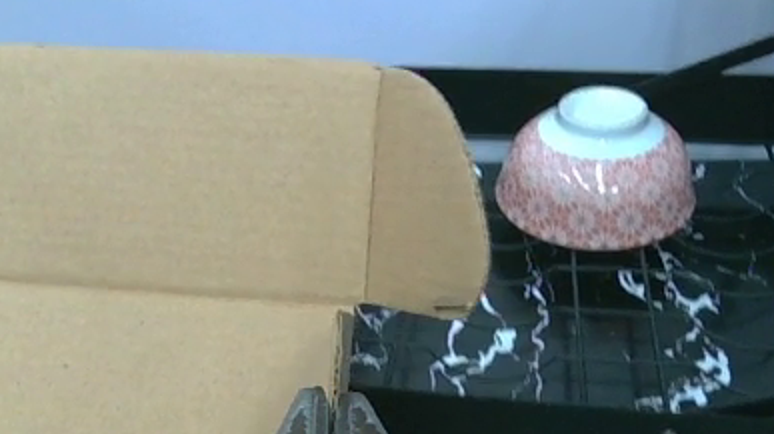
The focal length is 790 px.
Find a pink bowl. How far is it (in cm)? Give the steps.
Pixel: (597, 173)
Endpoints: (503, 168), (691, 168)
Apparent span = 691 - 503 = 188 px
Actual span ≈ 10.4 cm
Distance from the camera = focal length · actual span / apparent span = 790 · 10.4 / 188 = 43.7 cm
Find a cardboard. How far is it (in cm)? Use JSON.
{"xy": [23, 291], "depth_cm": 20.3}
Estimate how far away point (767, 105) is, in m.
0.48
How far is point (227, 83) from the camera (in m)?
0.18
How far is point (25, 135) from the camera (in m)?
0.19
